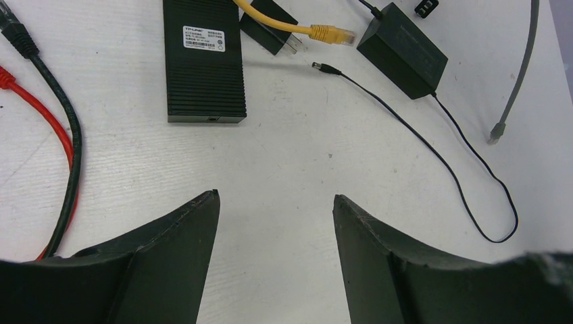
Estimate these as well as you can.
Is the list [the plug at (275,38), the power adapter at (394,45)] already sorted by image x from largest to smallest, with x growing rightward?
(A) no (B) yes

A

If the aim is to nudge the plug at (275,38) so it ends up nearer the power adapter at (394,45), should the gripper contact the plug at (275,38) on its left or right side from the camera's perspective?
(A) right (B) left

B

